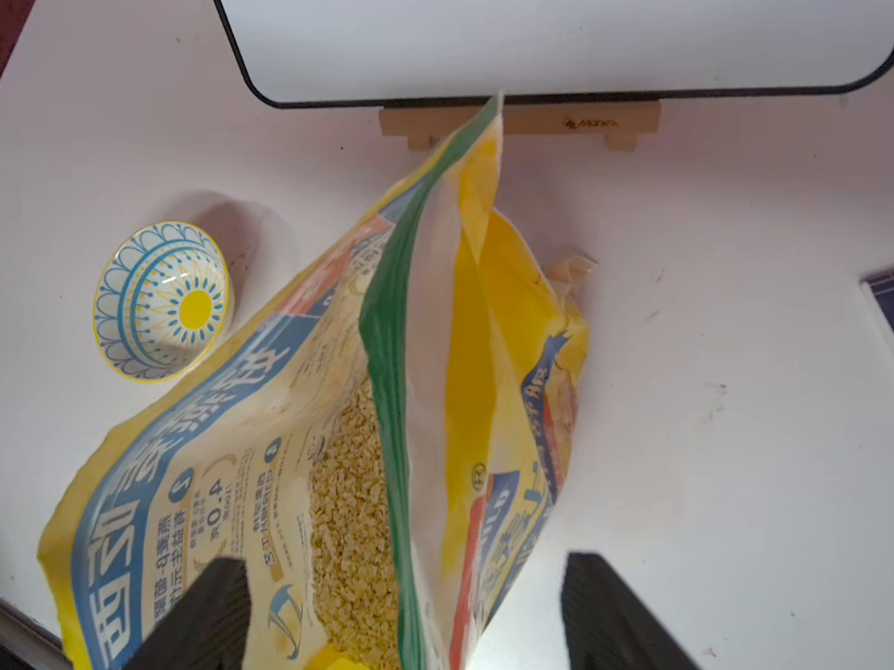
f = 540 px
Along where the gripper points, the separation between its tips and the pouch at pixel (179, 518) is 7.1 centimeters.
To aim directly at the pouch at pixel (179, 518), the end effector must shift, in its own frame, down.
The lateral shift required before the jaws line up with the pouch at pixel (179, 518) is 7.8 centimeters left.
